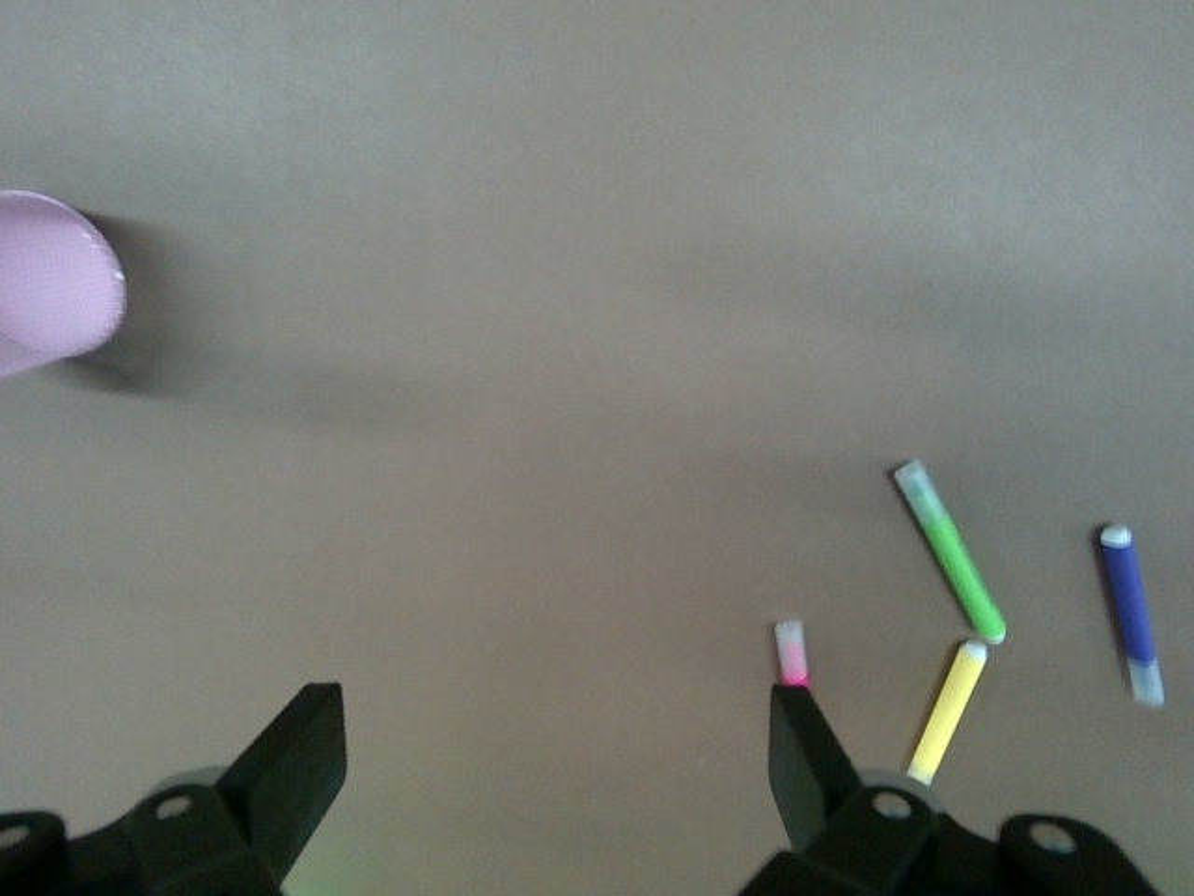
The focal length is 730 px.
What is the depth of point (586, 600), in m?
0.434
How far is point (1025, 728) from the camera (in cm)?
46.9
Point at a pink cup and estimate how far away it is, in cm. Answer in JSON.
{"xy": [47, 282], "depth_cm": 31.9}
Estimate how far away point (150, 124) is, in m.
0.340
